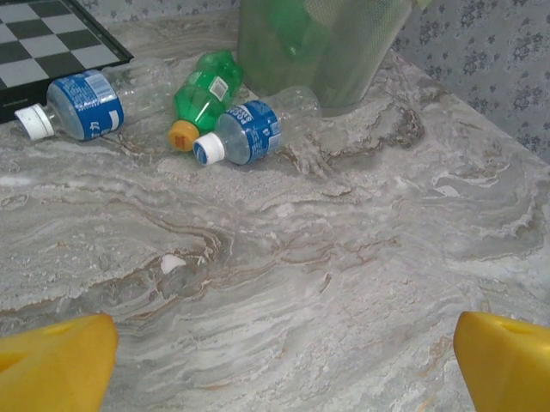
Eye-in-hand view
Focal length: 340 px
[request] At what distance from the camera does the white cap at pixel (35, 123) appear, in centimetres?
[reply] 32.0 centimetres
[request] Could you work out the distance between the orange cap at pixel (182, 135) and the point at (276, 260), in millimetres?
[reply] 162 millimetres
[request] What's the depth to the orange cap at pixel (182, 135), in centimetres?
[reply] 35.2 centimetres
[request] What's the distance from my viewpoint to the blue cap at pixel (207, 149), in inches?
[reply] 13.6 inches
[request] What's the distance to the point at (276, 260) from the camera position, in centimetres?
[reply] 33.4 centimetres
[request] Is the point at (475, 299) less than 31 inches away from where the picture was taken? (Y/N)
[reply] Y
